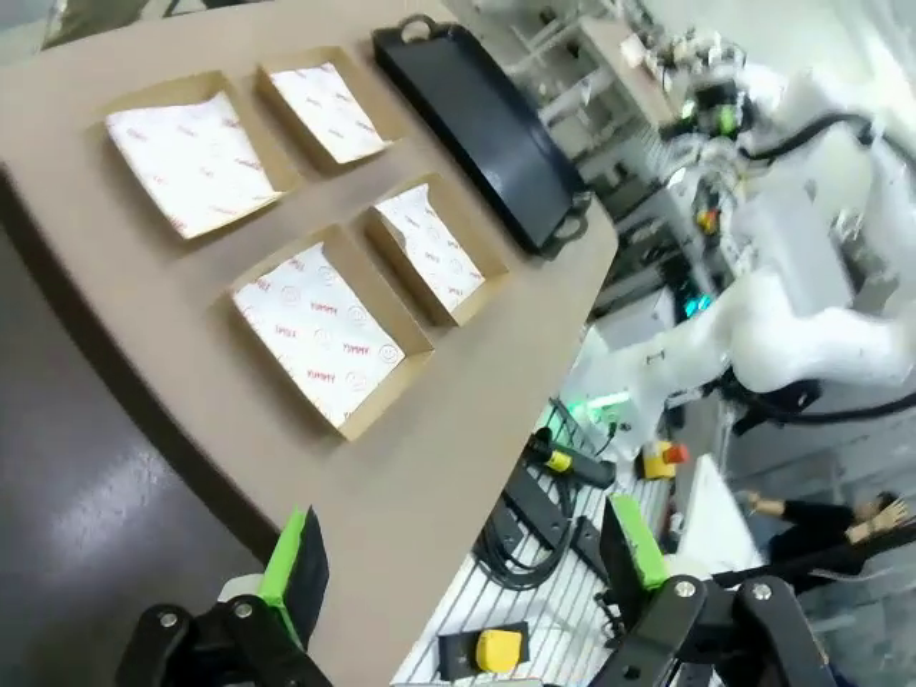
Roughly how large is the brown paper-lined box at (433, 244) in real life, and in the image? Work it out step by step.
Physical size: about 15.1 cm
Edge pixels: (394, 192), (480, 308)
Apparent size = sqrt((480 - 394)^2 + (308 - 192)^2) = 144 px
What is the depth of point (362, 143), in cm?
52.9
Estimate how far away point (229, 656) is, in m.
0.085
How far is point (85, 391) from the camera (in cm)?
26.5
